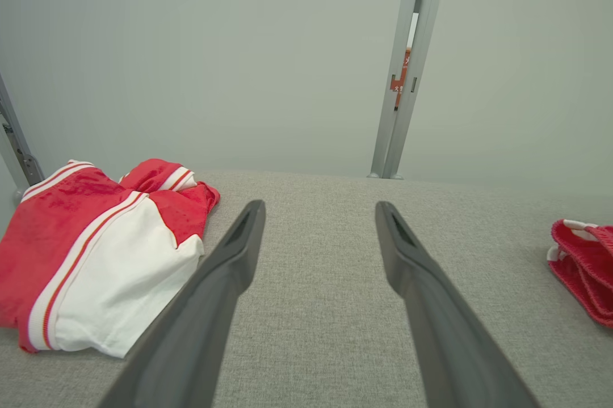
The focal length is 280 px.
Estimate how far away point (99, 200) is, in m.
0.261
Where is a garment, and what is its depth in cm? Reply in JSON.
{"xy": [91, 264], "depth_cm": 20.9}
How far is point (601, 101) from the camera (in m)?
0.682
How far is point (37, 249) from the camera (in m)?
0.217
